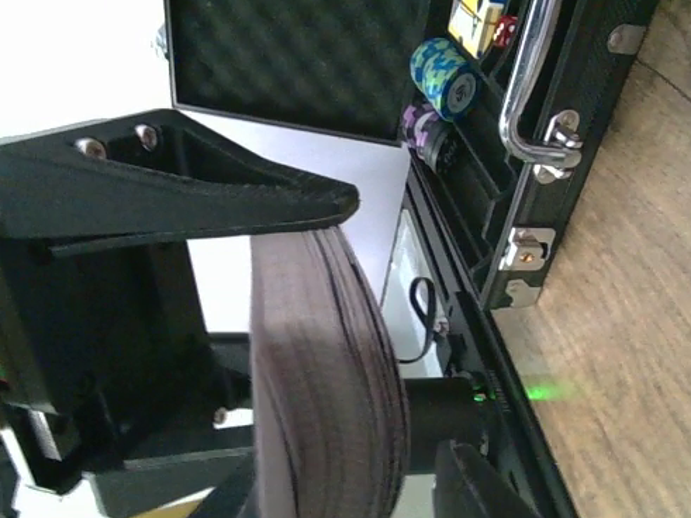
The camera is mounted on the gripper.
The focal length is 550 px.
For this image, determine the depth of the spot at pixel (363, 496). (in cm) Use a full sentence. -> The camera's distance to the spot at pixel (363, 496) comes out to 9.0 centimeters.
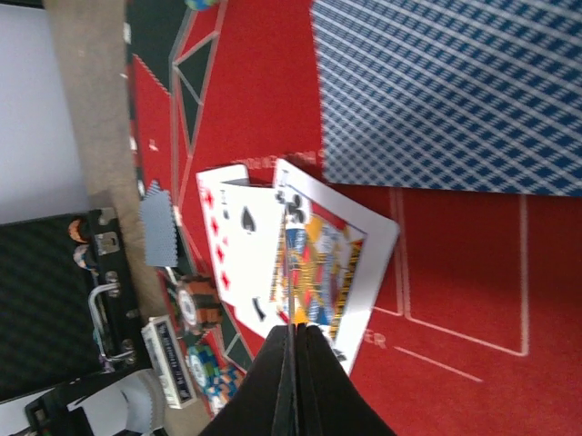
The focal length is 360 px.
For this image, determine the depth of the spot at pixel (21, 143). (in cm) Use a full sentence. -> The camera's distance to the spot at pixel (21, 143) comes out to 63.4 centimeters.
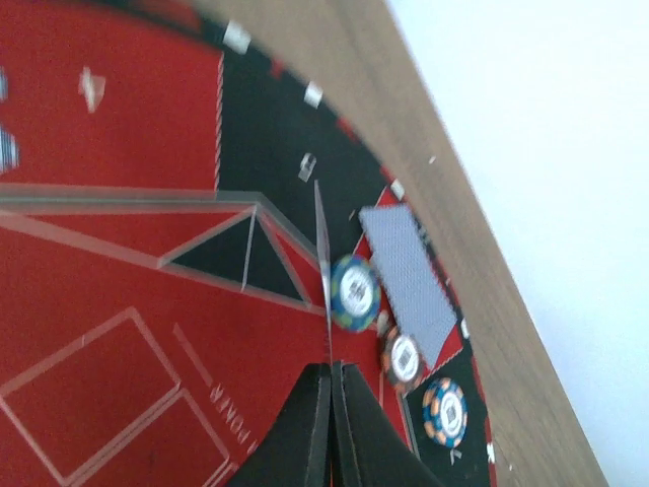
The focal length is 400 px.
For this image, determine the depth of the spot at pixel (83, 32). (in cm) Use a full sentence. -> The camera's distance to the spot at pixel (83, 32) comes out to 15.9 centimeters.
